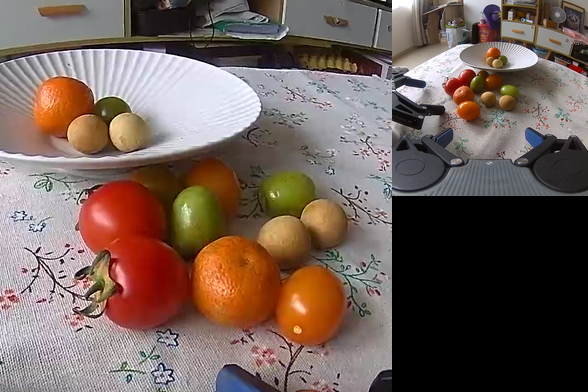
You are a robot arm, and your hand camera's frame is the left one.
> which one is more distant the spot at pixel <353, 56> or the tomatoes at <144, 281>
The spot at pixel <353, 56>
